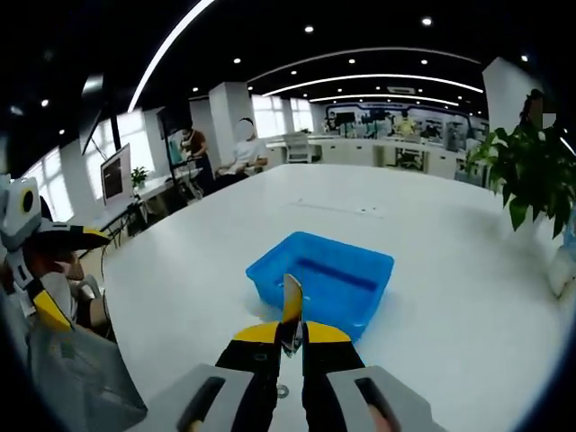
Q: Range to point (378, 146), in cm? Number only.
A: 228.3
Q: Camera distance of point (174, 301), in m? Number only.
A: 0.272
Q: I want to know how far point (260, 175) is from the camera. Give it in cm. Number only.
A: 99.2
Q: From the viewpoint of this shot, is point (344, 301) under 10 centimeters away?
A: no
